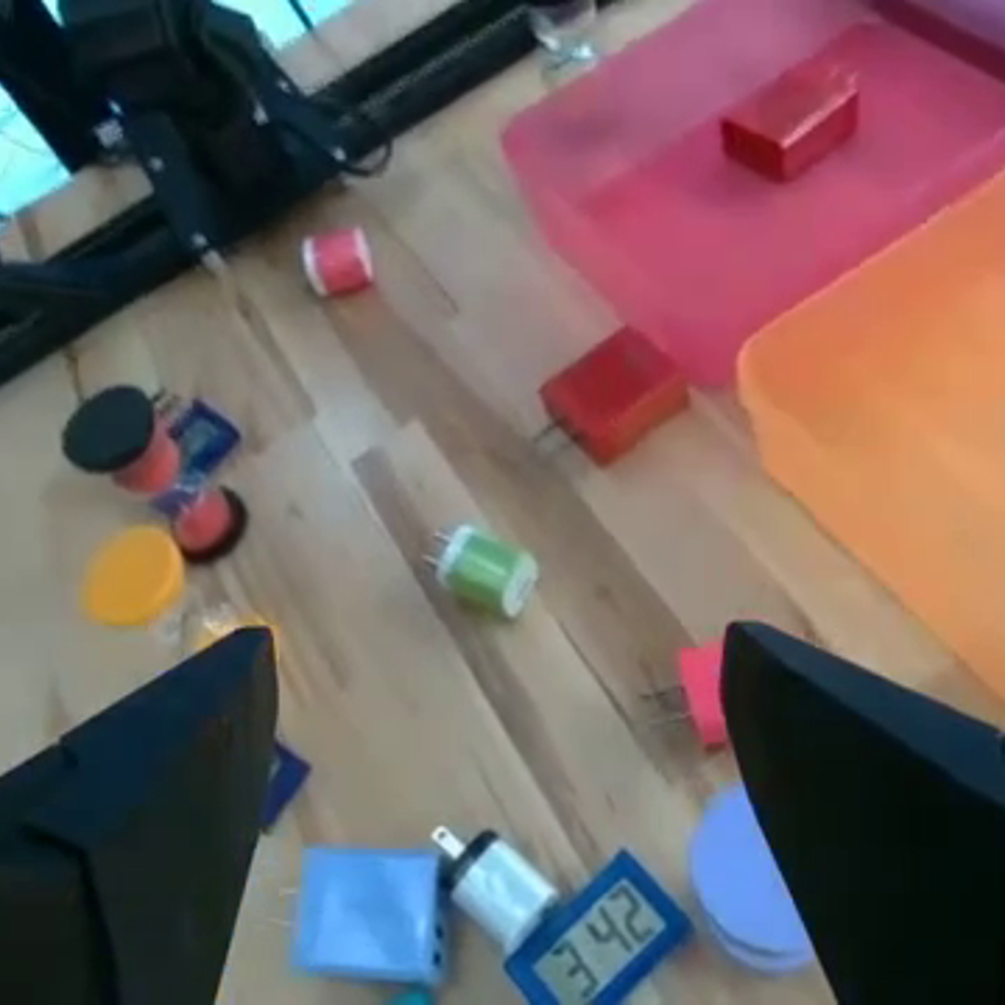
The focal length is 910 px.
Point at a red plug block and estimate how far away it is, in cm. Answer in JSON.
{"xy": [615, 395], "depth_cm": 42.6}
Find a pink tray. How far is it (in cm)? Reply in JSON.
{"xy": [702, 241], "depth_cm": 48.9}
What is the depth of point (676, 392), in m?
0.429
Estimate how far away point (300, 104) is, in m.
0.596
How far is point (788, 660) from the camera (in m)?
0.092
